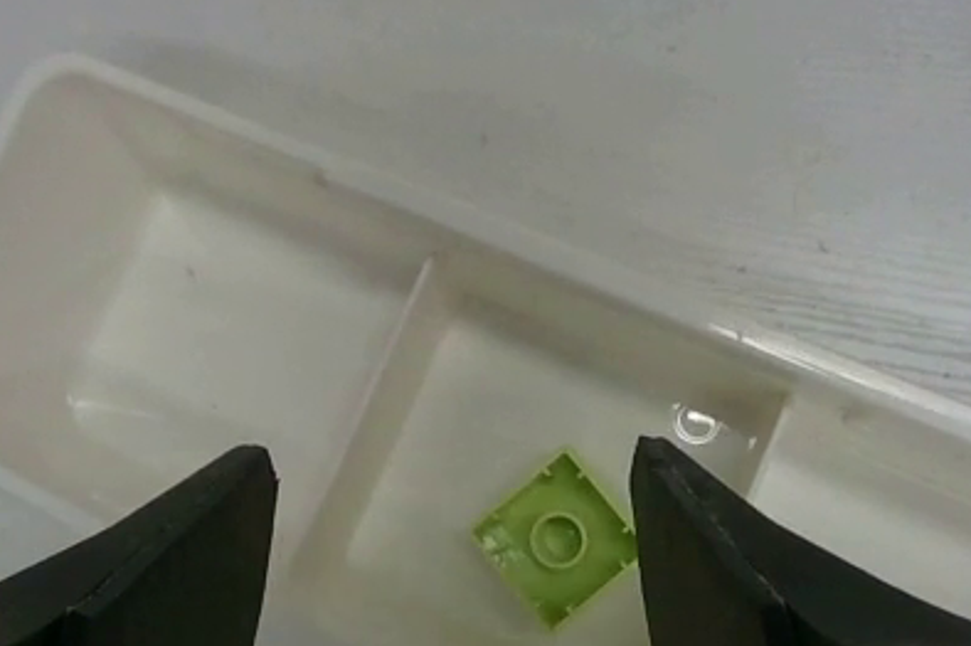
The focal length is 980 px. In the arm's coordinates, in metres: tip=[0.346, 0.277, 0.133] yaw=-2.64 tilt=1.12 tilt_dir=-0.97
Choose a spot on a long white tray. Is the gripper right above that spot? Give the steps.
Long white tray: at (161, 287)
Going straight down, the gripper lands at: (532, 500)
Gap right in the image: about -0.109 m
Gap up in the image: about 0.065 m
Image right, in the arm's axes = (cos(yaw), sin(yaw)) = (cos(-2.64), sin(-2.64)) = (-0.877, -0.481)
Image up, in the arm's axes = (-sin(yaw), cos(yaw)) = (0.481, -0.877)
Move = gap right * image right + gap up * image up = -0.109 * (-0.877, -0.481) + 0.065 * (0.481, -0.877) = (0.127, -0.005) m
New position = tip + move = (0.346, 0.277) + (0.127, -0.005) = (0.473, 0.272) m
Distance to move = sqrt(0.127^2 + (-0.005)^2) = 0.127 m
Lined up (within 0.02 m)? 0.127 >= 0.02, so no
